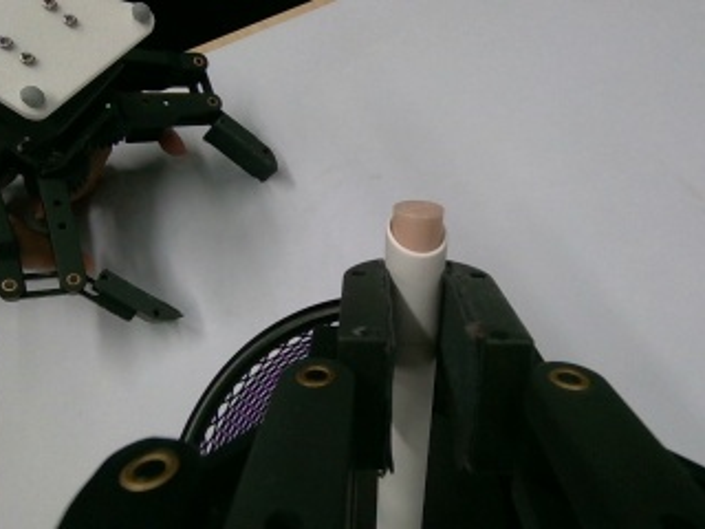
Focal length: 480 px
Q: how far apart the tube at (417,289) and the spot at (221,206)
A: 0.210 metres
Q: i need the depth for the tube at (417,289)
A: 0.093 metres
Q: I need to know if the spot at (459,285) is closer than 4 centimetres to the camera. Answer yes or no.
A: No
